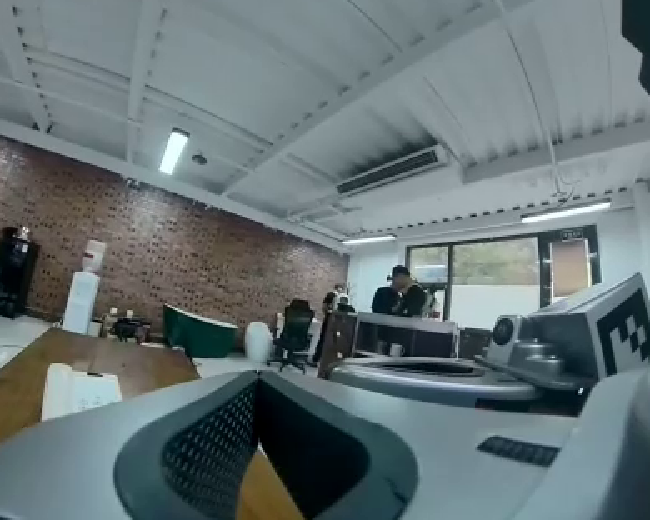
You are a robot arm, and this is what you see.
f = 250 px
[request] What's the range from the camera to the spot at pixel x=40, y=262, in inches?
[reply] Roughly 79.3in from the viewpoint.
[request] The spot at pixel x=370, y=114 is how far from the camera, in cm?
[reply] That's 222.3cm.
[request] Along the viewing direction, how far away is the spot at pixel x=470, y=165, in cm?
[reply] Its depth is about 282.3cm.
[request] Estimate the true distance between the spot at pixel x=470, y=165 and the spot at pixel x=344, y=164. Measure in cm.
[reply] Around 154.2cm.
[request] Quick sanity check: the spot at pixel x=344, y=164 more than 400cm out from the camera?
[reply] No.
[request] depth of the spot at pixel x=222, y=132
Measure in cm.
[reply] It's roughly 256.7cm from the lens.
